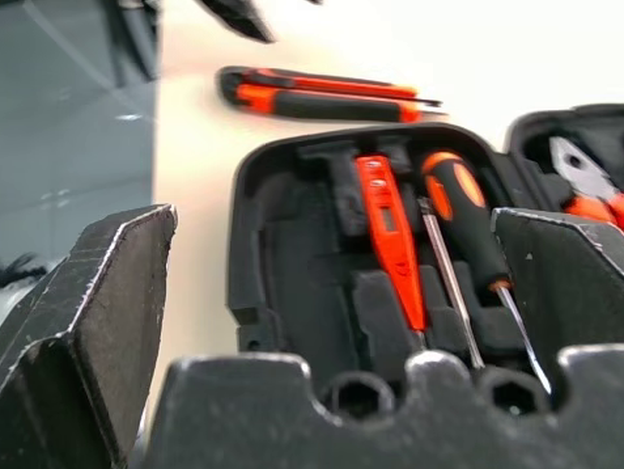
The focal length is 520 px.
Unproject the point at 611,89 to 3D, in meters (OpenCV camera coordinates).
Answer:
(0.207, -0.100, 0.354)

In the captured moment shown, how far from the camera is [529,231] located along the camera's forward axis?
89mm

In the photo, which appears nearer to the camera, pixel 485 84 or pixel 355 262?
pixel 355 262

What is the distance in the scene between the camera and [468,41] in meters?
0.40

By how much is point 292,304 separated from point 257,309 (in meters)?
0.03

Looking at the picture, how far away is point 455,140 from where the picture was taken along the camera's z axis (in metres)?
0.29

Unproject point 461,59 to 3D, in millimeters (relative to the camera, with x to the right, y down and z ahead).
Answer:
(111, -130, 381)

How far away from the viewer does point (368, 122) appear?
337 millimetres

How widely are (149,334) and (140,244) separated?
0.59 inches

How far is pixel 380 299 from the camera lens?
0.742ft

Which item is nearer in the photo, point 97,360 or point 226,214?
point 97,360

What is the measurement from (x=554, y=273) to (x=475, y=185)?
0.19 metres

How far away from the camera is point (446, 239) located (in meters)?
0.26

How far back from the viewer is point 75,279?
2.54 inches

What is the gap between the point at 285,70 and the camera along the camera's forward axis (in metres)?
0.35

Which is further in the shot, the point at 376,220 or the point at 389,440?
the point at 376,220

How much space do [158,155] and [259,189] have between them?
85 millimetres

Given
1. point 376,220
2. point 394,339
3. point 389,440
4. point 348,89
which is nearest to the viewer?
point 389,440

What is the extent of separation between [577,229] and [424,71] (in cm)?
32.2

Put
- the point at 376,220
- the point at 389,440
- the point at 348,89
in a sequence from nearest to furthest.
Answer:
the point at 389,440 → the point at 376,220 → the point at 348,89

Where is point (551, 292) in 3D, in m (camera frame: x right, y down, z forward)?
(0.038, 0.009, 0.084)

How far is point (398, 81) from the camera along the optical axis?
364mm

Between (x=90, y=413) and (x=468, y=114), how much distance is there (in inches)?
12.66
